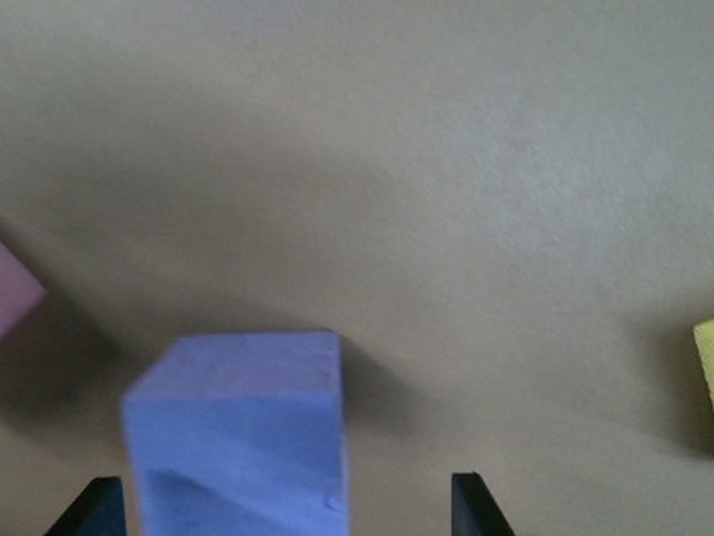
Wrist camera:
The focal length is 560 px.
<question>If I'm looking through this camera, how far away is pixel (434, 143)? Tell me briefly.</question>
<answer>About 192 mm.</answer>
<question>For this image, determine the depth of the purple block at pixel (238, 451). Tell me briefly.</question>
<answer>About 138 mm.</answer>
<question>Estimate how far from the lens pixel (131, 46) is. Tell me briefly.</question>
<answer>Pixel (131, 46) sits about 185 mm away.</answer>
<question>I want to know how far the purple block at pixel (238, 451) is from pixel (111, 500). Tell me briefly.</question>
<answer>Close to 34 mm.</answer>
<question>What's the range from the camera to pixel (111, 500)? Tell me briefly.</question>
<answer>I'd say 136 mm.</answer>
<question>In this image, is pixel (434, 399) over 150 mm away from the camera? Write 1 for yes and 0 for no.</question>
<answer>1</answer>
